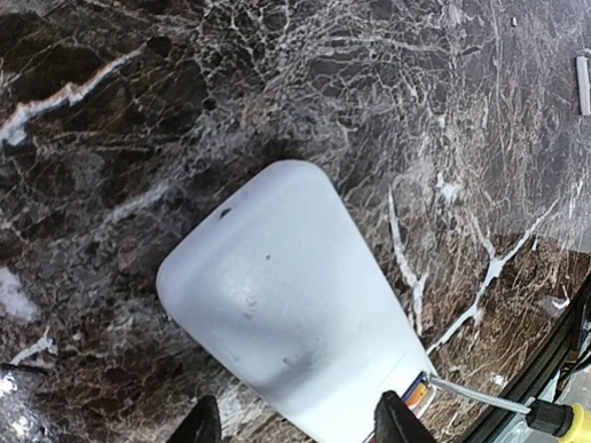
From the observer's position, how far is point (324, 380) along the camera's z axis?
0.114m

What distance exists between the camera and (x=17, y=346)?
0.080 meters

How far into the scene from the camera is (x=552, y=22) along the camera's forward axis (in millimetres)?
215

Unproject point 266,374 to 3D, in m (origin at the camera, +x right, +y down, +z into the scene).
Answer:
(-0.008, 0.042, 0.101)

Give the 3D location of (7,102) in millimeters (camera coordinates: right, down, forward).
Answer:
(-67, -27, 71)

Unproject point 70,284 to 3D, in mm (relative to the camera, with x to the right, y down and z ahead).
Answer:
(-56, 16, 86)

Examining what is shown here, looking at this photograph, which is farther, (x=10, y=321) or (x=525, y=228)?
(x=525, y=228)

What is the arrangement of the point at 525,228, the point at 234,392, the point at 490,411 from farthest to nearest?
the point at 490,411
the point at 525,228
the point at 234,392

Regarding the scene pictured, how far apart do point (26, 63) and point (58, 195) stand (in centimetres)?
3.3

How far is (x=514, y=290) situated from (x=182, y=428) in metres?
0.215

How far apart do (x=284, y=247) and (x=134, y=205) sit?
39mm

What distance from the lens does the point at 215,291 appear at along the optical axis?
9.0cm

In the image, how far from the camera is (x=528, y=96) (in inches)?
7.73

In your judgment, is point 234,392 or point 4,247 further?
point 234,392

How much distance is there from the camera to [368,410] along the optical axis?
0.131 m

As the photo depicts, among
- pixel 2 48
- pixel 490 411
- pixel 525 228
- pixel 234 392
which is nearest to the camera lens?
pixel 2 48

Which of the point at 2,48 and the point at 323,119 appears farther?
the point at 323,119

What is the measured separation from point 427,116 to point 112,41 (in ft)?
0.385

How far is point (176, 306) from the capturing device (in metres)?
0.086

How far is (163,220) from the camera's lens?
9.8 cm

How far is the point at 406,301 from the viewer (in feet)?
0.512

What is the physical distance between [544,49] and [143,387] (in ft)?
0.934

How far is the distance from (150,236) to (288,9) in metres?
0.077
